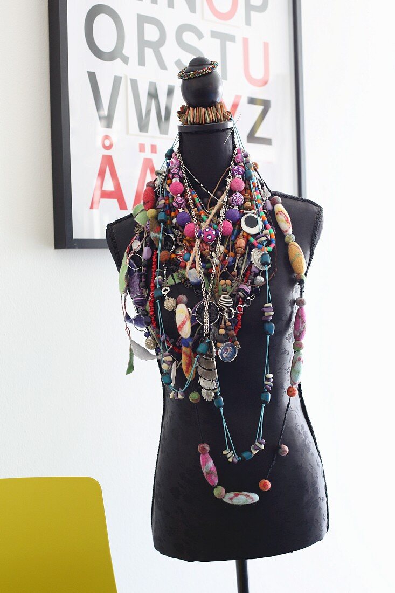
1. Please report the distance between the lens and the silver chain necklace seen at (217,249). Answer in meters.
1.57
